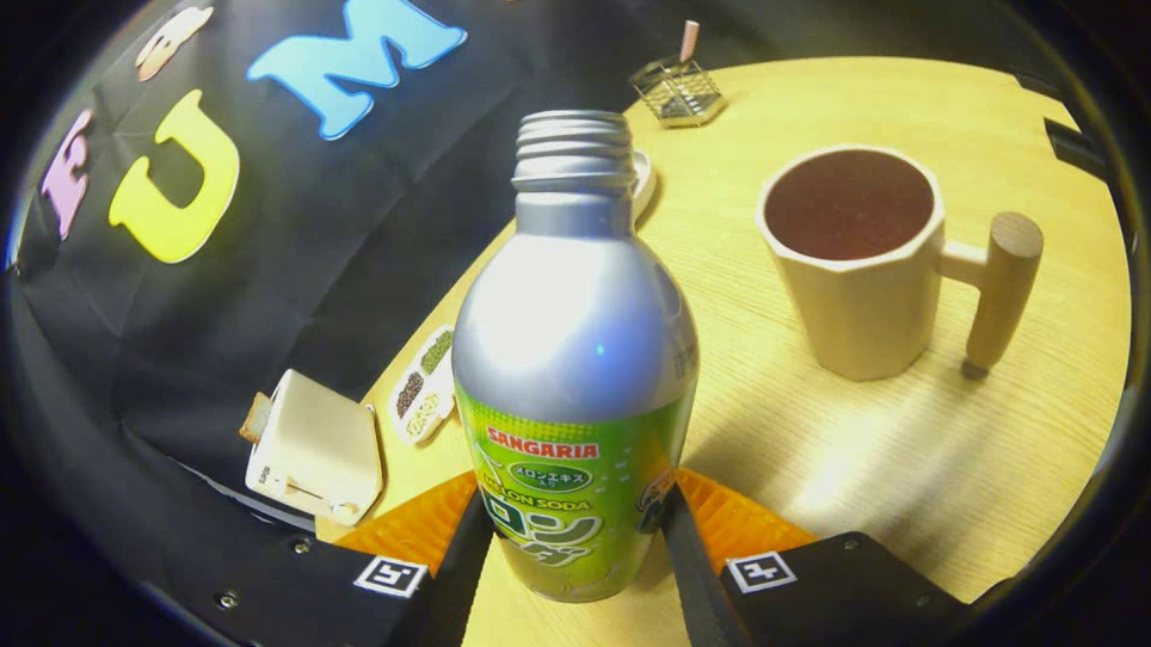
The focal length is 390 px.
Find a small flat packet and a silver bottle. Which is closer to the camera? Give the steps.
Small flat packet: at (428, 387), depth ≈ 41.2 cm
Silver bottle: at (577, 351), depth ≈ 7.5 cm
Compare the depths: 7.5 < 41.2
Answer: silver bottle
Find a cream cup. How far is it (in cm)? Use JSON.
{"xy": [860, 263], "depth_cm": 11.0}
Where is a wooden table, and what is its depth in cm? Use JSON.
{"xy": [876, 470], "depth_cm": 14.0}
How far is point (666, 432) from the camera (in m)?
0.09
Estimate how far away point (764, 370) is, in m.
0.22
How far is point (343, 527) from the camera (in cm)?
35.6
